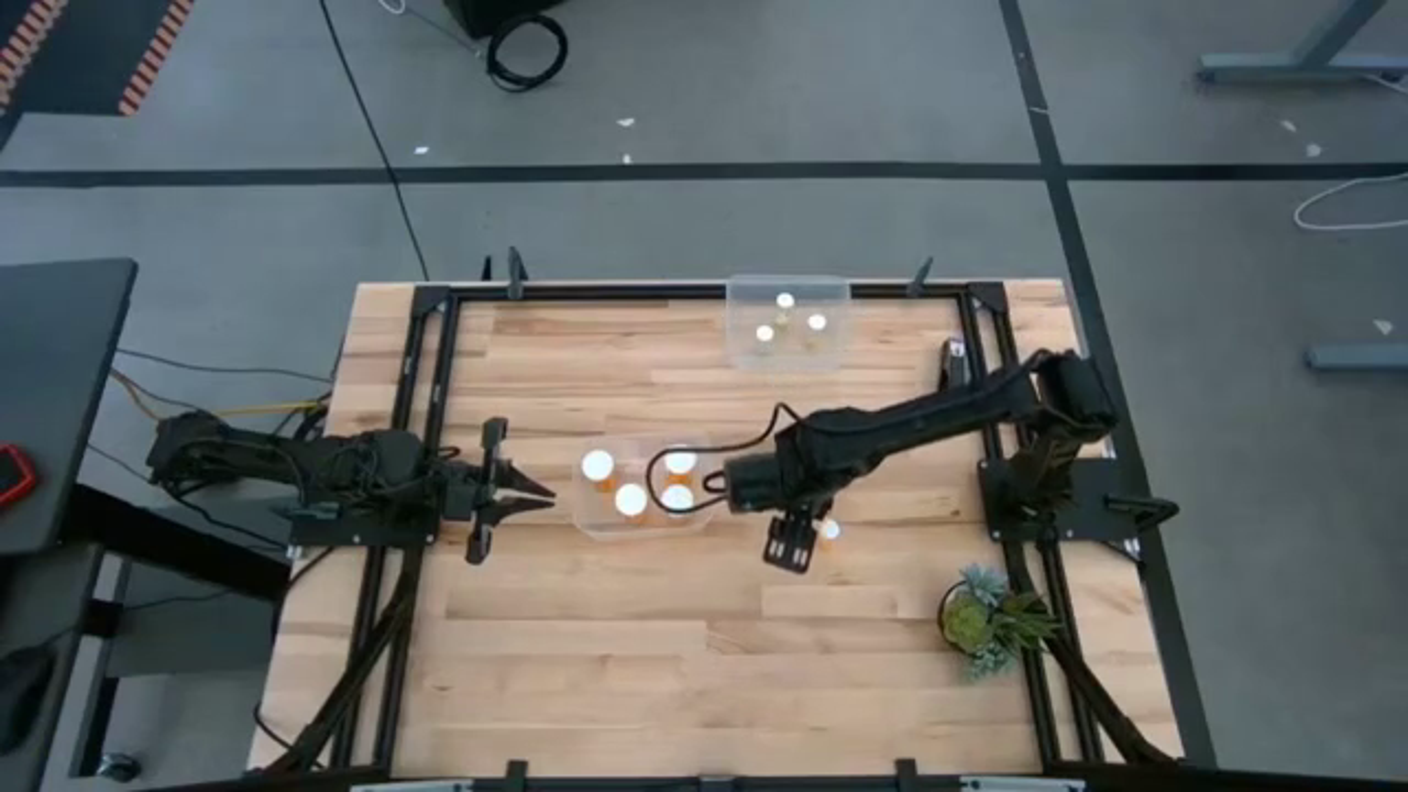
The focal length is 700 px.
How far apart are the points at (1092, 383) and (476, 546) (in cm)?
71.1
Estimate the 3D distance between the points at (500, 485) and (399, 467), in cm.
12.4
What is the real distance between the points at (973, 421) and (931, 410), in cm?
4.0
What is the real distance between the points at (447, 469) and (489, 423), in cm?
7.6
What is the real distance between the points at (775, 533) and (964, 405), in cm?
28.6
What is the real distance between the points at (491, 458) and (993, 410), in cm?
58.4
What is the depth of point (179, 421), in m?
0.899
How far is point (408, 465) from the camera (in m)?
0.789
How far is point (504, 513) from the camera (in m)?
0.874
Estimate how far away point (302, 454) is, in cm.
85.7
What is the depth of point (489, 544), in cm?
91.9
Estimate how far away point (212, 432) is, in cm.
85.2
